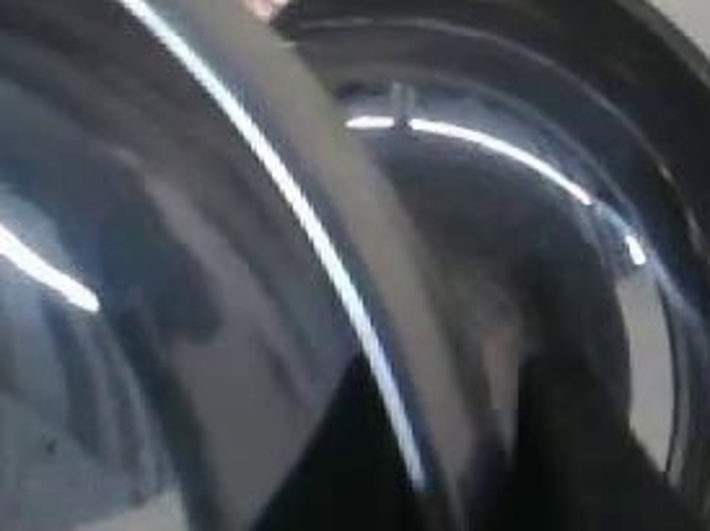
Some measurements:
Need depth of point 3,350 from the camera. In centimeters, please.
about 15.7 centimeters
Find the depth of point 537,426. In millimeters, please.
about 101 millimeters
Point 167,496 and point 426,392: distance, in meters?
about 0.058 meters
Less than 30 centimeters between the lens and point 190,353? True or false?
true
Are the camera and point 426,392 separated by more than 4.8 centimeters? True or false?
true
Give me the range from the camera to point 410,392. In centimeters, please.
about 10.3 centimeters
